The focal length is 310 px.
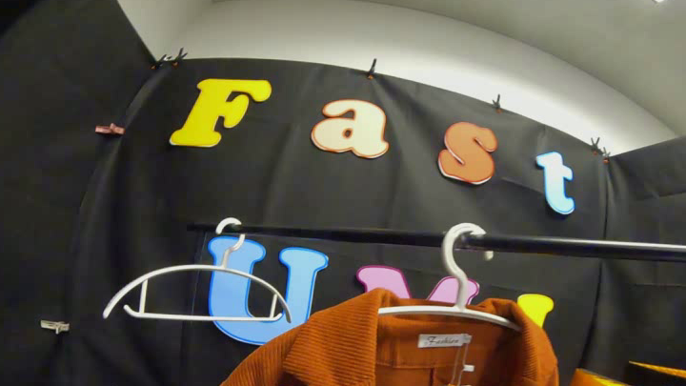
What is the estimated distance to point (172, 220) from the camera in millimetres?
798

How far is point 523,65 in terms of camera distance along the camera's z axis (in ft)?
5.304

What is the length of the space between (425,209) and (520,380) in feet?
2.160

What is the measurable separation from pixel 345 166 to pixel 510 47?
176.8 centimetres

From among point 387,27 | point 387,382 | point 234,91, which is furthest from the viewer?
point 387,27

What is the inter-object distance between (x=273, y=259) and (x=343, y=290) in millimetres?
207

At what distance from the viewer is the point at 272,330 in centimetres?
68.1

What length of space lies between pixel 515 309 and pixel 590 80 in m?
2.355

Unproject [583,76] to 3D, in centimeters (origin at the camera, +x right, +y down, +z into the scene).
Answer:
(167.1, -109.3, 155.6)

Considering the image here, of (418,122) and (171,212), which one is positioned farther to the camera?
(418,122)

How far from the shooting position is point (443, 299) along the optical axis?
75.1 centimetres

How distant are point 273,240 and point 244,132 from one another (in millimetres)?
404

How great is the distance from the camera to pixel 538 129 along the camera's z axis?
98.0cm

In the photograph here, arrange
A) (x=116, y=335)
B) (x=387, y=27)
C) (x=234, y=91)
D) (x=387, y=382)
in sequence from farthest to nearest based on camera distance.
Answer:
(x=387, y=27), (x=234, y=91), (x=116, y=335), (x=387, y=382)

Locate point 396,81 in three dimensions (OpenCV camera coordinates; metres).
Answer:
(0.187, -0.480, 1.062)

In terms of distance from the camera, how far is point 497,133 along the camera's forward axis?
96.9 centimetres

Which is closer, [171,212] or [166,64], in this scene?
[171,212]

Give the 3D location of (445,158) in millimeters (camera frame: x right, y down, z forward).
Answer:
(316, -131, 917)

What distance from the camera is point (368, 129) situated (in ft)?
3.116

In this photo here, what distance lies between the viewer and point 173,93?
3.260ft

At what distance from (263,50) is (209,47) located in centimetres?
42.8

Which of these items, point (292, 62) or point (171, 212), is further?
point (292, 62)

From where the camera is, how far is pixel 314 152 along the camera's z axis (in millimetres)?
904
